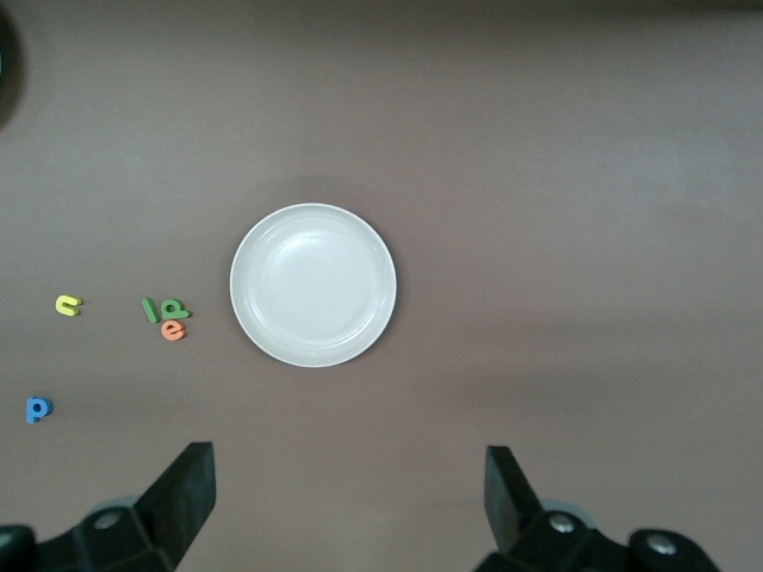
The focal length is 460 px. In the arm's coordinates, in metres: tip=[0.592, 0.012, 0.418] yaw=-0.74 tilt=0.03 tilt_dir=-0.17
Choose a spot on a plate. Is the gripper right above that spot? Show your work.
Plate: pixel (314, 283)
Going straight down, the gripper lands at: (364, 302)
Gap right in the picture: about -0.062 m
Gap up in the picture: about 0.026 m
Picture right, in the arm's axes = (cos(yaw), sin(yaw)) = (cos(-0.74), sin(-0.74)) = (0.738, -0.674)
Picture up, in the arm's axes = (-sin(yaw), cos(yaw)) = (0.674, 0.738)
Move = gap right * picture right + gap up * picture up = -0.062 * (0.738, -0.674) + 0.026 * (0.674, 0.738) = (-0.028, 0.061) m
New position = tip + move = (0.592, 0.012) + (-0.028, 0.061) = (0.564, 0.073) m
Distance to move = sqrt((-0.028)^2 + 0.061^2) = 0.067 m
Lined up (within 0.02 m)? 0.067 >= 0.02, so no
